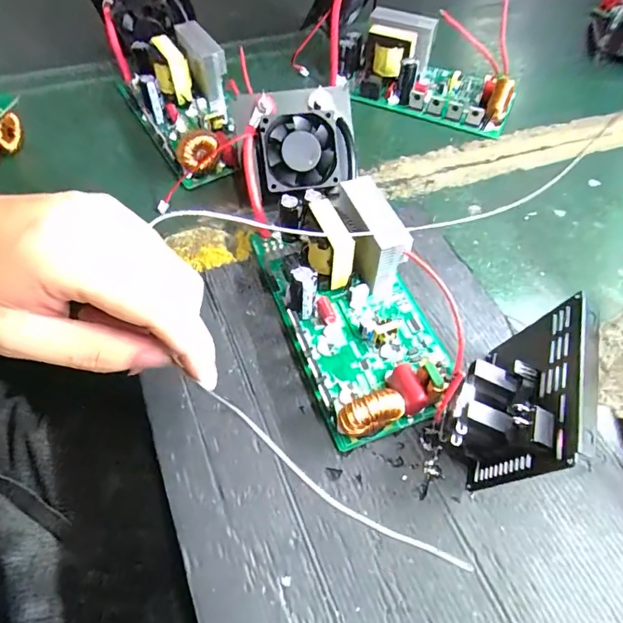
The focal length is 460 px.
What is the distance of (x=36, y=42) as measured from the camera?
3.456ft

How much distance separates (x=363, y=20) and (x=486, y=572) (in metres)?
0.531

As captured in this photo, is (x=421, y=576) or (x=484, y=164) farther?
(x=484, y=164)

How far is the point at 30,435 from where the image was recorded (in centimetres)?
35.4

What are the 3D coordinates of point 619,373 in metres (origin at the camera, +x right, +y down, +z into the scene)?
(0.160, 0.033, 0.242)

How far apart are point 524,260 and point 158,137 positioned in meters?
0.346

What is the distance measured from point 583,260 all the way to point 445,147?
0.164 m

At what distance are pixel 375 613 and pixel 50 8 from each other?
1.251 m

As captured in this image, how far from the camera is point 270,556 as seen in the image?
0.253 metres

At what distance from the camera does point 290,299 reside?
34.2 centimetres

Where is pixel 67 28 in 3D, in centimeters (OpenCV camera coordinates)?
(-53.4, -61.7, 101.3)

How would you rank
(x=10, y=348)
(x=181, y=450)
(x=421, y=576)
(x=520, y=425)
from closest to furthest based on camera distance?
(x=10, y=348)
(x=520, y=425)
(x=421, y=576)
(x=181, y=450)

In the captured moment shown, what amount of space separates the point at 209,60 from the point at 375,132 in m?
0.182

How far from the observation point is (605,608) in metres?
0.243

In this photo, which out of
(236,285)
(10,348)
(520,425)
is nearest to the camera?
(10,348)

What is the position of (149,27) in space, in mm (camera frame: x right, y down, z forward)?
(-172, -302, 492)

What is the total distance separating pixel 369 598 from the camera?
24.5 centimetres

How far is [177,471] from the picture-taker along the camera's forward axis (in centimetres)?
27.6

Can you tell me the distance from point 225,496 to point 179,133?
13.33 inches

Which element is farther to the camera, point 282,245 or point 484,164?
point 484,164

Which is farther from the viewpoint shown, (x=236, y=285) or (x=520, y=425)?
(x=236, y=285)

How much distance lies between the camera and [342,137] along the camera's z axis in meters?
0.377

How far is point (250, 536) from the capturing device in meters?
0.258
